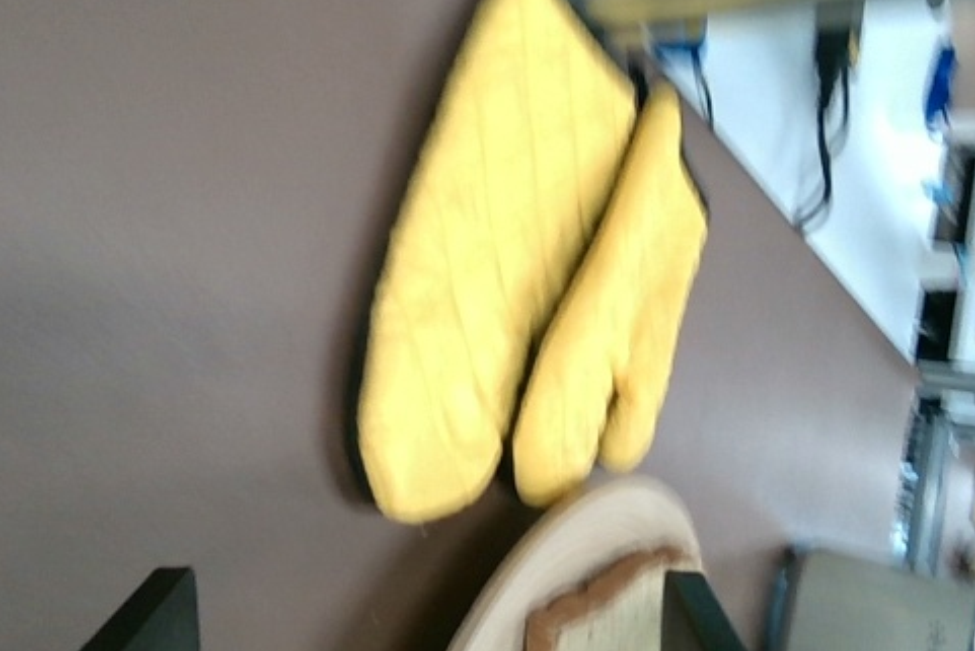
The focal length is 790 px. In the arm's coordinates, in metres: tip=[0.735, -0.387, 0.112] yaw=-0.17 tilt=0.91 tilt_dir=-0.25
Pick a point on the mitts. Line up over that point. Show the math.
Mitts: pixel (513, 268)
Spot straight below the gripper: (140, 497)
Gap right in the image ≈ 0.168 m
Gap up in the image ≈ 0.056 m
Image right, in the arm's axes = (cos(yaw), sin(yaw)) = (cos(-0.17), sin(-0.17)) = (0.986, -0.169)
Image up, in the arm's axes = (-sin(yaw), cos(yaw)) = (0.169, 0.986)
Move = gap right × image right + gap up × image up = 0.168 × (0.986, -0.169) + 0.056 × (0.169, 0.986) = (0.175, 0.027) m
Target = tip + move = (0.735, -0.387) + (0.175, 0.027) = (0.910, -0.360) m
Distance to move = √(0.175² + 0.027²) = 0.177 m
Lined up already (within 0.02 m)? 0.177 ≥ 0.02, so no
